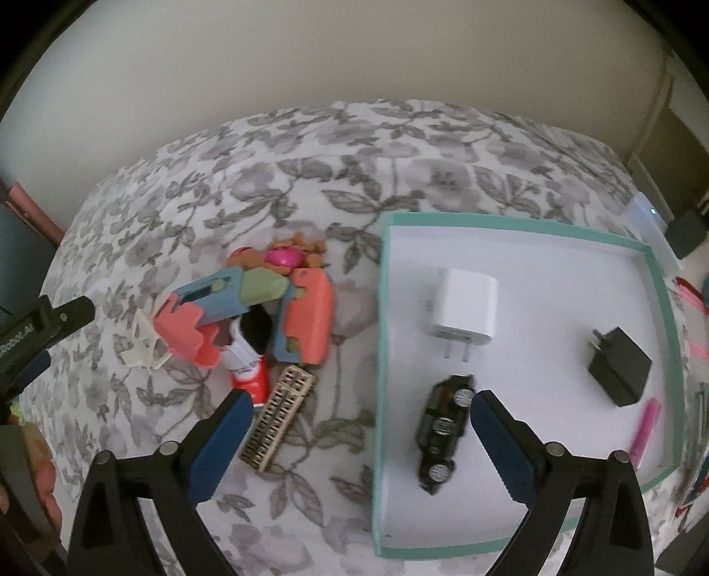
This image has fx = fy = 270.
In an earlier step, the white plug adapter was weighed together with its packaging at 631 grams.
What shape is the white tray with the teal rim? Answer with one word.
rectangular

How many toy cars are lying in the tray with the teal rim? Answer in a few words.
one toy car

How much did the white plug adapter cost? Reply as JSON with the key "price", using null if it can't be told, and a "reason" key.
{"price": null, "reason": "The cost of the adapter can't be told from the photo."}

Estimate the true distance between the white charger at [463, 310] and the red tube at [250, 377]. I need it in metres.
0.147

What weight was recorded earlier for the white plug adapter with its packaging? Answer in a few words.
631 grams

